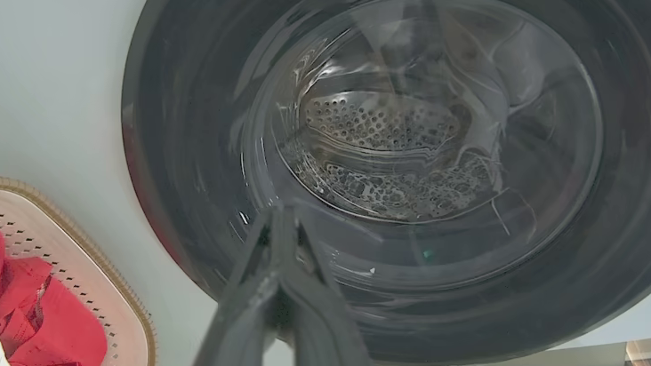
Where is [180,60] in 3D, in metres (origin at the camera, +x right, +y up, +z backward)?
(-0.108, 0.092, -0.321)

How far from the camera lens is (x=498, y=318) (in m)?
0.459

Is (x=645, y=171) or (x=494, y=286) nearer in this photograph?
(x=645, y=171)

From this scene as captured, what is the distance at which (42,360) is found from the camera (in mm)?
394

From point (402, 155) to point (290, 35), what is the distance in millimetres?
158

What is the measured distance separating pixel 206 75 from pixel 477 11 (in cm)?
20.0

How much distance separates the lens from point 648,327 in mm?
470

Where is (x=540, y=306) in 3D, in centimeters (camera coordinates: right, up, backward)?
(20.9, -12.1, -44.0)

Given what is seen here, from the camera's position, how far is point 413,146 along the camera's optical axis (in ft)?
1.363

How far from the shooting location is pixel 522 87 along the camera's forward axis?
0.357 m

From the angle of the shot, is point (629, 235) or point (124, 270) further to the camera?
point (124, 270)

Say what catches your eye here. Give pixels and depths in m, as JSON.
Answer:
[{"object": "laundry basket", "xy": [109, 312], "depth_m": 0.456}]

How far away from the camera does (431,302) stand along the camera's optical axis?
0.467m

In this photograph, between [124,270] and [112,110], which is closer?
[112,110]

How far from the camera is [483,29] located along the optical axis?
0.329 metres

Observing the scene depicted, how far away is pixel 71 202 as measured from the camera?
437mm

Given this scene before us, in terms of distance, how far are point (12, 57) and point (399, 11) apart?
12.75 inches
